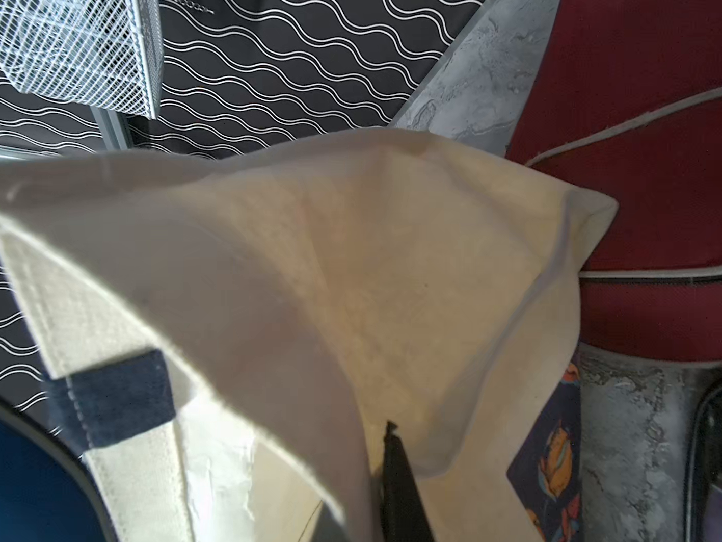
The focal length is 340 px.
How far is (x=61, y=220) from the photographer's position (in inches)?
2.94

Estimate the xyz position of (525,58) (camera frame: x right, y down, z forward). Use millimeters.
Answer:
(151, -181, 300)

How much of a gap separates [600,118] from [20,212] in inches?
10.25

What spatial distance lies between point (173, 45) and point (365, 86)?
25.4cm

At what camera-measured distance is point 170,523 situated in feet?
0.525

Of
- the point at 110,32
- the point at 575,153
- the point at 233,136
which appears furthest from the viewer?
the point at 233,136

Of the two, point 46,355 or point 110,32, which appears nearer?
point 46,355

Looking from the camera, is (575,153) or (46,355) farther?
(575,153)

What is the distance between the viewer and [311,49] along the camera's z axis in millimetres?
453

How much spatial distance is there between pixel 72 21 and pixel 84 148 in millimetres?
442

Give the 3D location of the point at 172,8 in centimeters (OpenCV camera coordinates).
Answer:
(-21.9, -28.7, 41.2)

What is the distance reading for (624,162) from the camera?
0.600 feet

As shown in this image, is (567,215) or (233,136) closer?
(567,215)

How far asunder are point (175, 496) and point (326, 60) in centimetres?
48.0

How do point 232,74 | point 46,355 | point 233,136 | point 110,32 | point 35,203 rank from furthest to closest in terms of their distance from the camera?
1. point 233,136
2. point 232,74
3. point 110,32
4. point 46,355
5. point 35,203

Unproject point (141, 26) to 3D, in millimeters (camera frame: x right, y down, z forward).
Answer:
(-173, -182, 283)

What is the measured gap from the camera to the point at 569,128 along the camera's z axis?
21.7 centimetres

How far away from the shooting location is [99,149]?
2.116ft

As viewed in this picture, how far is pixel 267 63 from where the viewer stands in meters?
0.479

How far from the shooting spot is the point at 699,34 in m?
0.160

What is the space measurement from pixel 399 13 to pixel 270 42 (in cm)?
16.9

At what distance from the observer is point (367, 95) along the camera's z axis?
1.727ft

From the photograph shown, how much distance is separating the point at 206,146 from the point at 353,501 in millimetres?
686
